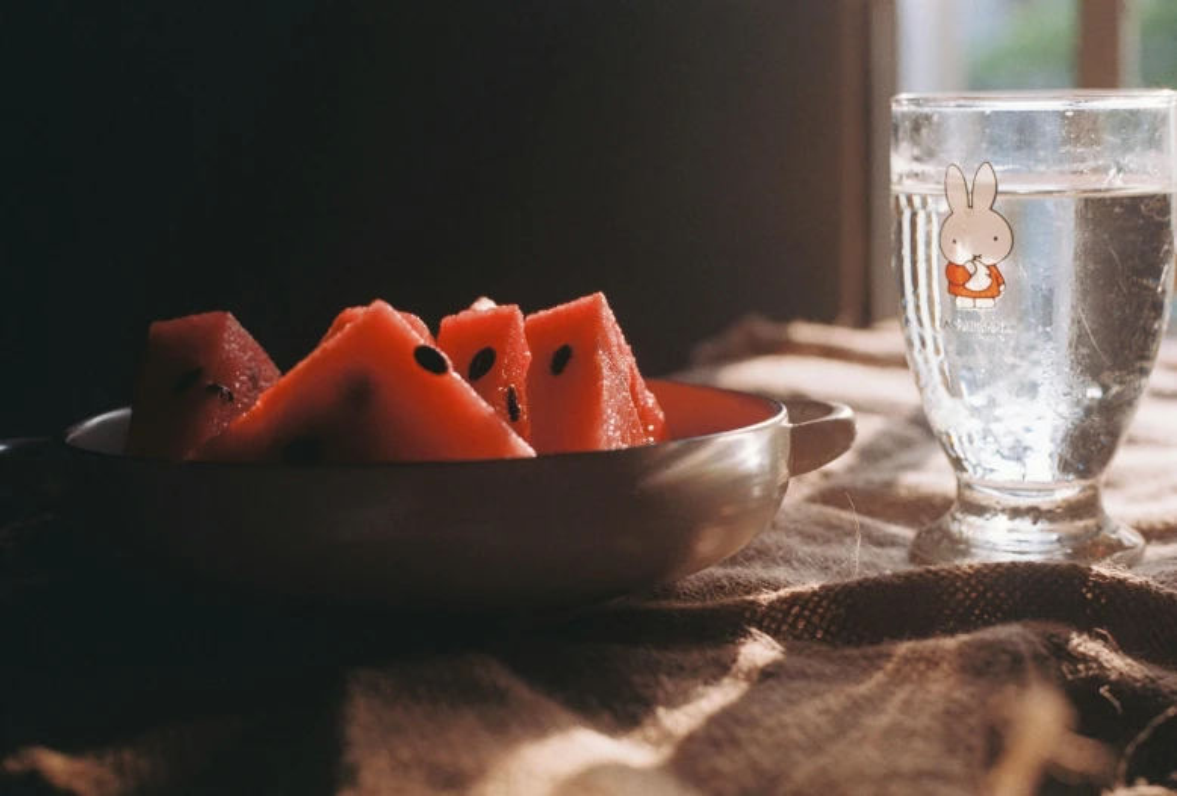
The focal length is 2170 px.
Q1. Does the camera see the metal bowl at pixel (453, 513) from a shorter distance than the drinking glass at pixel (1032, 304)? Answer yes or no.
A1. Yes

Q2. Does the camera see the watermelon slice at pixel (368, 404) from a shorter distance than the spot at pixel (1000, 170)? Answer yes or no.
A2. Yes

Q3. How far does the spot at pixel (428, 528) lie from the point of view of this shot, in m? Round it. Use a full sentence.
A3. From the viewpoint of this photo, the spot at pixel (428, 528) is 0.47 m away.

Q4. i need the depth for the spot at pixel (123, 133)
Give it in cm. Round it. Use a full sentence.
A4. From the lens, the spot at pixel (123, 133) is about 75 cm away.

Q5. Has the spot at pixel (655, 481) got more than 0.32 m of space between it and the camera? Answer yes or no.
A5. Yes

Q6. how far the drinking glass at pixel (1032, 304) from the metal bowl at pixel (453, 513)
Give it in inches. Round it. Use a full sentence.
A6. The real-world distance between the drinking glass at pixel (1032, 304) and the metal bowl at pixel (453, 513) is approximately 7 in.

